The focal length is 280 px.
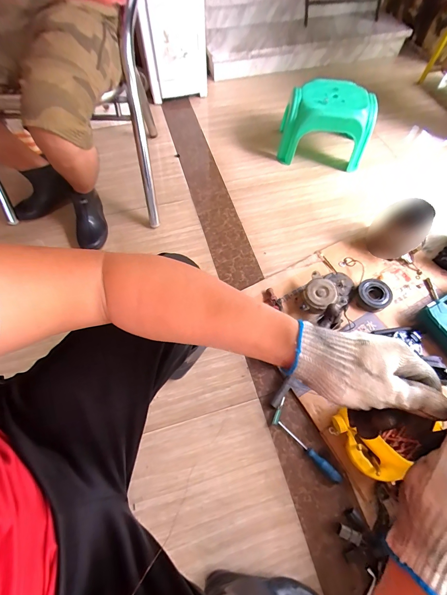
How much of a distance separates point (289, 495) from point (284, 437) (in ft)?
0.409

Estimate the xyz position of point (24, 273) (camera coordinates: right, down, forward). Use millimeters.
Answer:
(-163, -20, 228)

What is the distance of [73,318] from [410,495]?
1.000ft

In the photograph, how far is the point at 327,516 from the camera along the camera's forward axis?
0.661 m

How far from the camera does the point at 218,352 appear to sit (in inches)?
33.20

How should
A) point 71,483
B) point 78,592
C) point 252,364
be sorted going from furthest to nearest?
point 252,364, point 71,483, point 78,592

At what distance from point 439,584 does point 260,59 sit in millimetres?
2352

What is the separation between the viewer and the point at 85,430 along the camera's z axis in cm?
37.7

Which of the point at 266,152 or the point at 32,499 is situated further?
the point at 266,152

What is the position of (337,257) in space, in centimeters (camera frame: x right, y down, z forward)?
(40.8, -14.2, 100.1)

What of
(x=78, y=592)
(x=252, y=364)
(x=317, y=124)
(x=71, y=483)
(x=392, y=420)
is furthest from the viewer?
(x=317, y=124)

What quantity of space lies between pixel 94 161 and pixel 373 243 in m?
0.941

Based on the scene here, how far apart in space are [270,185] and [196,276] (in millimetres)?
1080

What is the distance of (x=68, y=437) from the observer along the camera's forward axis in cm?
37.6

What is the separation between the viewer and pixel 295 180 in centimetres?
125.4

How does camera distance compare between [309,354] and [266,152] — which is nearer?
[309,354]

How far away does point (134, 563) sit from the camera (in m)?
0.342

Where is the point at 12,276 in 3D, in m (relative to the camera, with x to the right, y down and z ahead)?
(-0.167, -0.016, 0.220)

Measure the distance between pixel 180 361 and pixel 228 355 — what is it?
419mm

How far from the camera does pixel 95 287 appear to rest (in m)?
0.270

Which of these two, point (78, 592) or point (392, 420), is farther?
point (78, 592)

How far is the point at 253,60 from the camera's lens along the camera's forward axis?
180.1 cm

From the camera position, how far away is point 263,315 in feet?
0.879
